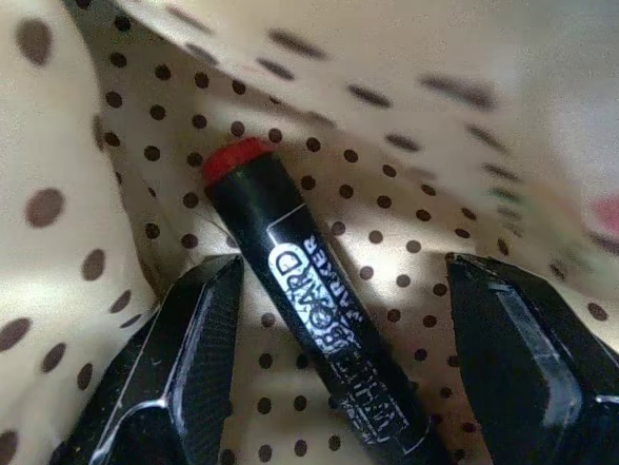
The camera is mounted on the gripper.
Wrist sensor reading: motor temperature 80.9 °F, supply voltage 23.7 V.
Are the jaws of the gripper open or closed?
Open.
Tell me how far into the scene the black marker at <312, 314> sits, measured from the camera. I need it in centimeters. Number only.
9.3
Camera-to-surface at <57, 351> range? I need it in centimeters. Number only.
6.2
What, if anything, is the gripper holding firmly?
Nothing appears to be held.
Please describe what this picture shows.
The picture shows a black board marker with a red end lying on cream fabric with dark polka dots, between two black gripper fingers.
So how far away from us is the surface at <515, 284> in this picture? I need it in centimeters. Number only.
7.7
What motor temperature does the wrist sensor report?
The reported motor temperature is 80.9 °F.
